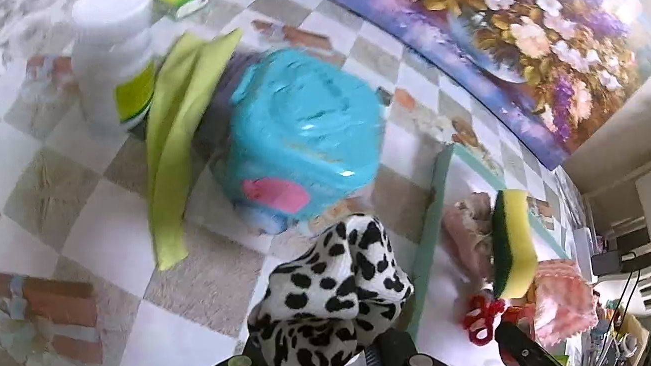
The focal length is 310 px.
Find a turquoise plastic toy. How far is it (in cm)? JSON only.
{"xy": [302, 133], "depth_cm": 14.3}
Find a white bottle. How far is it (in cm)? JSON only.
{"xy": [111, 53], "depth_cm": 11.8}
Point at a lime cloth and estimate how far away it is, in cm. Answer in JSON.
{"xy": [176, 124], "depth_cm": 16.3}
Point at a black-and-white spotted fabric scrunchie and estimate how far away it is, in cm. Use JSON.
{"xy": [331, 293], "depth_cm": 7.9}
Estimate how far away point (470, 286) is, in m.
0.280
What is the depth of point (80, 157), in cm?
16.4
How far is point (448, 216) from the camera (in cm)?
27.0
